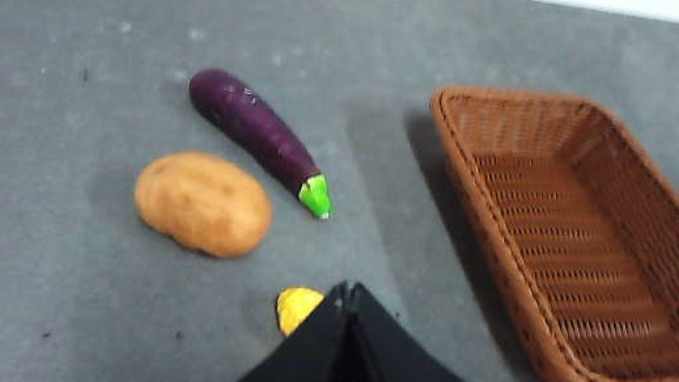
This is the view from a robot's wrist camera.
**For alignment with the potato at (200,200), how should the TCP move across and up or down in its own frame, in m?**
left by 0.092 metres; down by 0.068 metres

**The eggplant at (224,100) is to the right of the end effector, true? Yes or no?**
no

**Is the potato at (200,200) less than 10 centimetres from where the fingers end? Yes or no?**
no

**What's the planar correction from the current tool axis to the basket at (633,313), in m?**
right by 0.219 metres; down by 0.183 metres

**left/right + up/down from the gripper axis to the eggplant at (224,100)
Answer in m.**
left by 0.099 metres; down by 0.032 metres

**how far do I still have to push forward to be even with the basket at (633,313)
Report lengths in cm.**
28.1 centimetres

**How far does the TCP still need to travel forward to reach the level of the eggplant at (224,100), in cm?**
35.1 centimetres

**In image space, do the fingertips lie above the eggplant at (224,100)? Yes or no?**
no

